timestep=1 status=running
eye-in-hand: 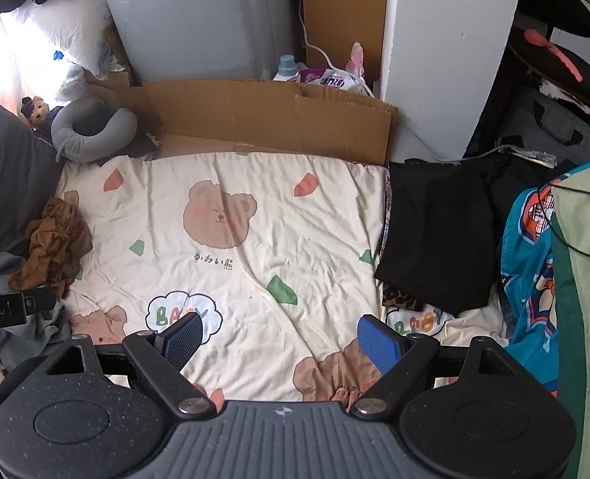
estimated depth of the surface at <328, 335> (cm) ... 58.7
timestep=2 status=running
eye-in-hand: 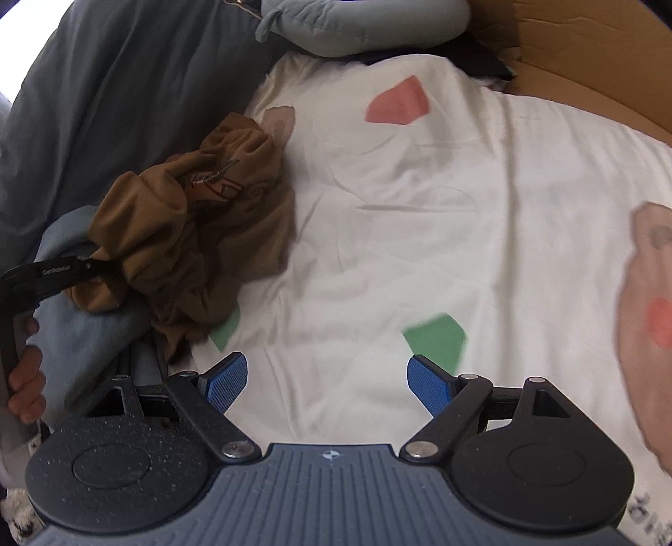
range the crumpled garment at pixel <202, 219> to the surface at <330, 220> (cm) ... 12.9
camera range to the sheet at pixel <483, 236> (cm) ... 23.0
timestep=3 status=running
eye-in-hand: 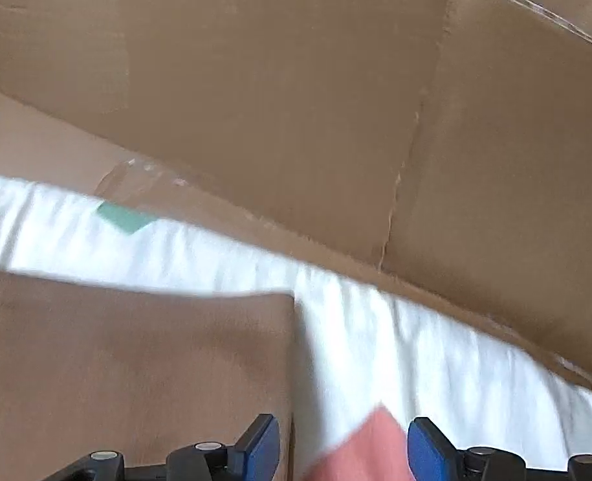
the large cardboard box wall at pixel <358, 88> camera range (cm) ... 21.1
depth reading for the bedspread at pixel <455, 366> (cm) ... 25.7
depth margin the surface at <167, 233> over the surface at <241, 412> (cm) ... 7.7
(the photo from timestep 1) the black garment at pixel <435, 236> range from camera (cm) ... 57.6
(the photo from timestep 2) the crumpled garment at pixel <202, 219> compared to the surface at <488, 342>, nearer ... surface at <488, 342>
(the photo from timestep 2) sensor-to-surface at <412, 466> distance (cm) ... 5.3
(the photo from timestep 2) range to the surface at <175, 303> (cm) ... 30.5
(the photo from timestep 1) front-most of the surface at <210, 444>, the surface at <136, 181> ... surface at <210, 444>
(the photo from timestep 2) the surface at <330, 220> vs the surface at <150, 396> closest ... surface at <150, 396>
